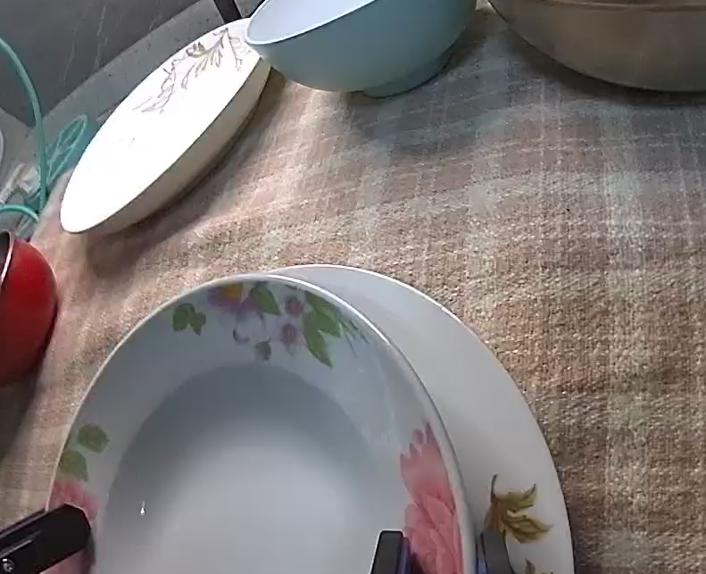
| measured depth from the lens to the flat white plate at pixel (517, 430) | 124 millimeters |
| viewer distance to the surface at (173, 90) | 395 millimeters |
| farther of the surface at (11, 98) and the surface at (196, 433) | the surface at (11, 98) |
